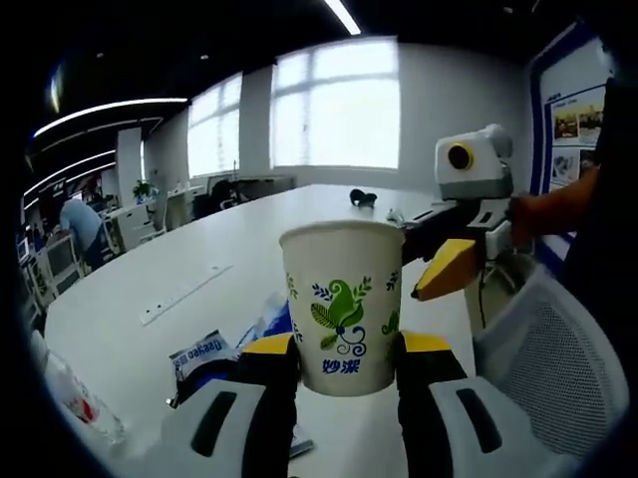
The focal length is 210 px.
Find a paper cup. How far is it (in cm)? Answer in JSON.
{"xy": [342, 264], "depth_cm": 8.6}
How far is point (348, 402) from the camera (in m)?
0.203
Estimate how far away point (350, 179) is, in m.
2.385
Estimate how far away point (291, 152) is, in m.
2.531
